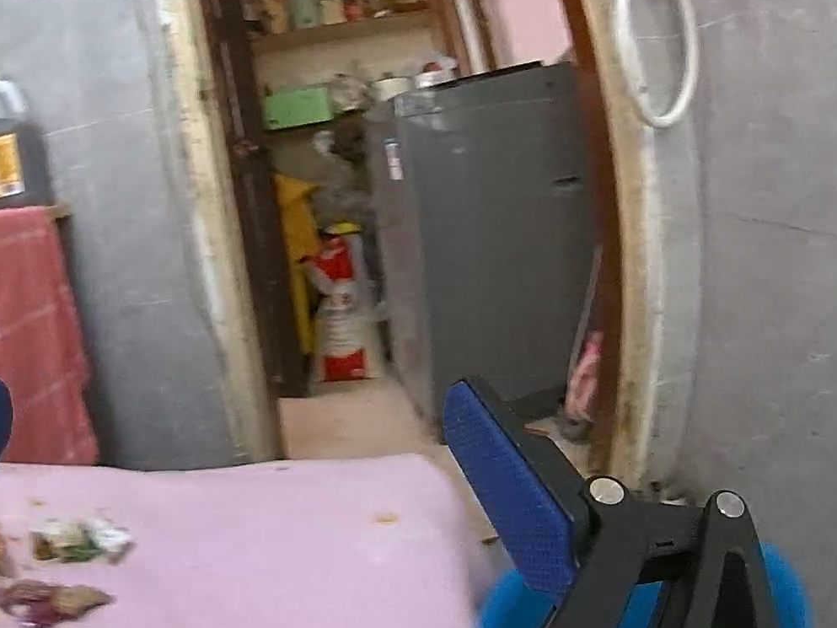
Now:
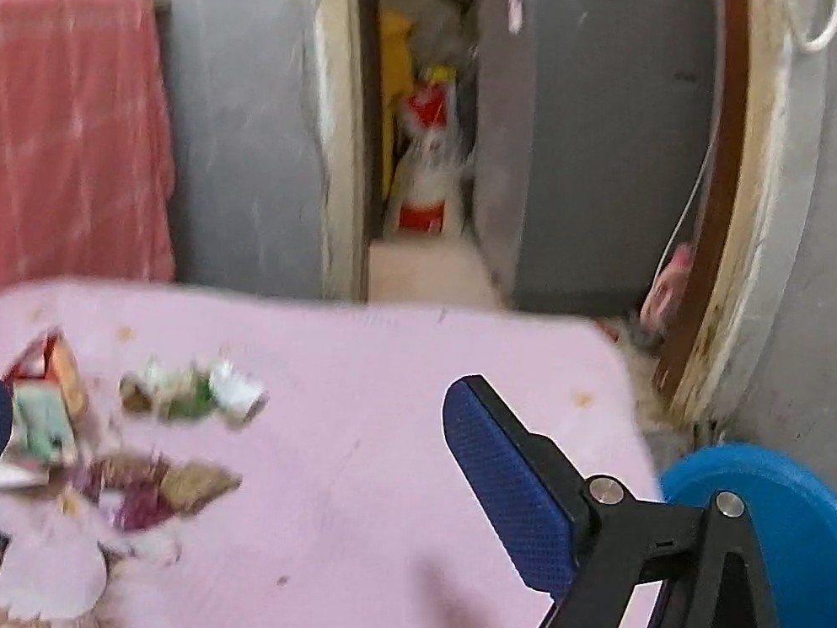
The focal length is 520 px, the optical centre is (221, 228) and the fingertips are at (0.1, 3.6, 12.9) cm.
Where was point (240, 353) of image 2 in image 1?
[117, 512]
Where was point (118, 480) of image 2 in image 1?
[25, 597]
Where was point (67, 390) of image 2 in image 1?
out of view
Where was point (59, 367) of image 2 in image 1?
out of view
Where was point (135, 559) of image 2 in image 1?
out of view
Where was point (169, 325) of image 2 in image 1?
[73, 494]
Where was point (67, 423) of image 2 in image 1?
out of view
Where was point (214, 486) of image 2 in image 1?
[94, 600]
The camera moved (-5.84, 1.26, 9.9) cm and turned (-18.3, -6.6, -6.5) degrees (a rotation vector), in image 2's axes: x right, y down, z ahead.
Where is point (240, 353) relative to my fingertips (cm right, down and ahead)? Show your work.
In image 1: (117, 512)
Lens distortion: too large to triangulate
Estimated depth ~ 29.4 cm
Right of the camera = (x - centre x) * depth / focal length = (240 - 221) * 29.4 / 520 = 1.1 cm
Down from the camera = (y - centre y) * depth / focal length = (353 - 228) * 29.4 / 520 = 7.1 cm
From the fingertips = (right, down, depth) - fingertips = (1.1, 7.1, 29.4) - (0.1, 3.6, 12.9) = (1.0, 3.5, 16.5) cm
Is that point where the fingertips would close? no
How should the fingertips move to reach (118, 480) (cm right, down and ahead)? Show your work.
In image 1: (25, 597)
Lens distortion: too large to triangulate
Estimated depth ~ 19.1 cm
Right of the camera ~ -4.2 cm
Down from the camera ~ 10.3 cm
From the fingertips = (right, down, depth) - fingertips = (-4.2, 10.3, 19.1) - (0.1, 3.6, 12.9) = (-4.3, 6.7, 6.2) cm
Is that point where the fingertips would close? no
